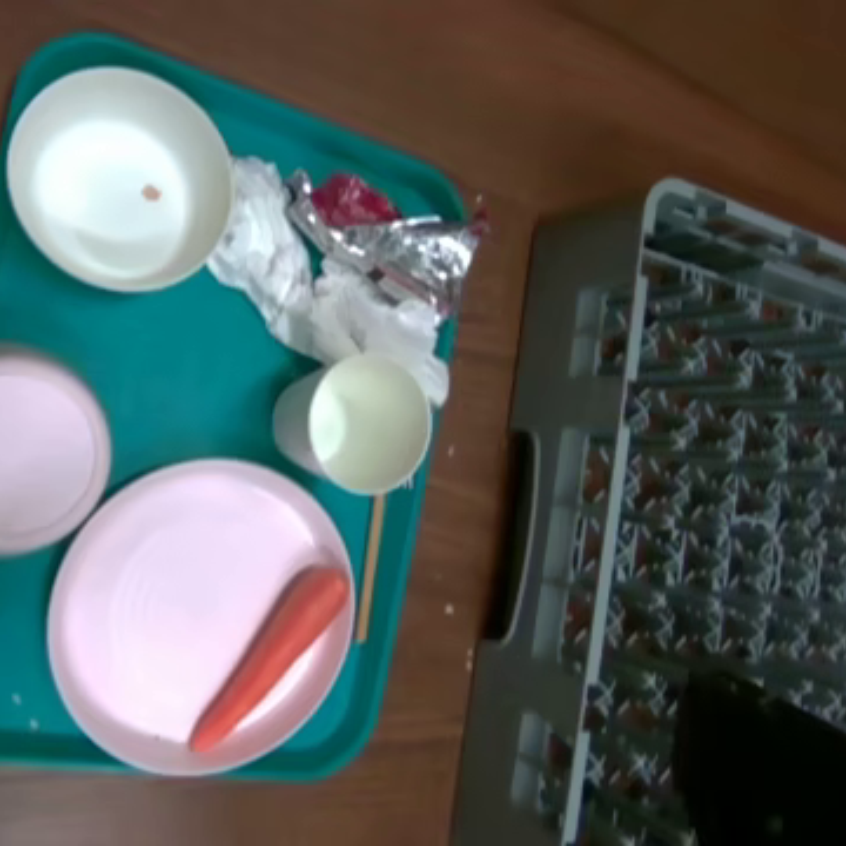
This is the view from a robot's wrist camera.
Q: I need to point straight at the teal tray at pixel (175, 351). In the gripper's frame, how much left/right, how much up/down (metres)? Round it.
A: left by 0.08; down by 0.09
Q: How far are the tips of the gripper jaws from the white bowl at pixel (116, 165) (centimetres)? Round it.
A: 41
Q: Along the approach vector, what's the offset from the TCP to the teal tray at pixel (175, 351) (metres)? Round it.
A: 0.36
